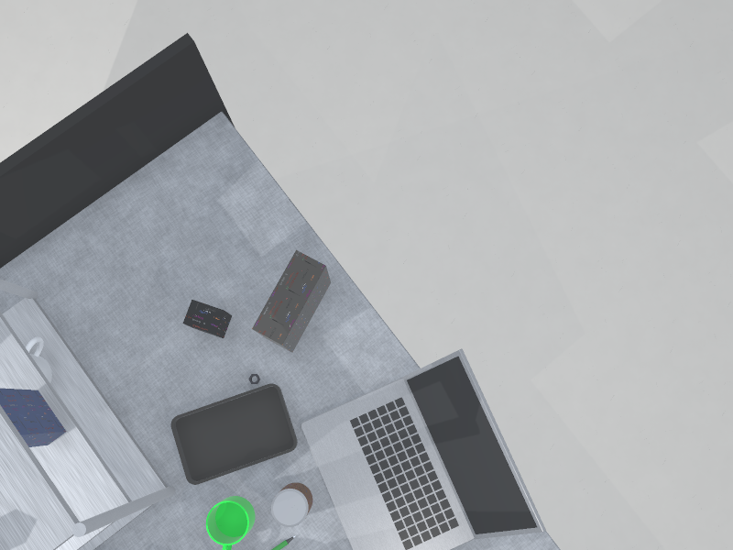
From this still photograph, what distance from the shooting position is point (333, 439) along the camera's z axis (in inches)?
58.74

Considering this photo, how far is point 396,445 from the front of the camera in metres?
1.489

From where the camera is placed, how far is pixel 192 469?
1491mm

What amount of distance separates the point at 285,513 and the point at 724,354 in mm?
1387

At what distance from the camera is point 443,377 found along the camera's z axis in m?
1.403

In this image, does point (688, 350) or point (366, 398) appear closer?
point (366, 398)

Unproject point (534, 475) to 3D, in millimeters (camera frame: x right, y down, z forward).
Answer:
(453, 539, 2084)

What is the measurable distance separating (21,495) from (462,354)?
0.717 m

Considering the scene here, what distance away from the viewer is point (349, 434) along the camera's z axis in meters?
1.493

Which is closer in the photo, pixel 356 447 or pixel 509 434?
pixel 356 447

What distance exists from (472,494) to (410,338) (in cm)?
75.8

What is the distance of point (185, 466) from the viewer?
58.14 inches

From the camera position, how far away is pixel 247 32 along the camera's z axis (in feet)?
7.548

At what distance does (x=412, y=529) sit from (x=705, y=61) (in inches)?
65.14

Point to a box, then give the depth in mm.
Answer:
[207,319], 1454 mm

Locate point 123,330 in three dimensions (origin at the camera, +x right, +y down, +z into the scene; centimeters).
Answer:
(-48.4, 11.0, 154.0)

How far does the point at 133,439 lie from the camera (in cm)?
149.6

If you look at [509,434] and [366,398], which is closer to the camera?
[366,398]
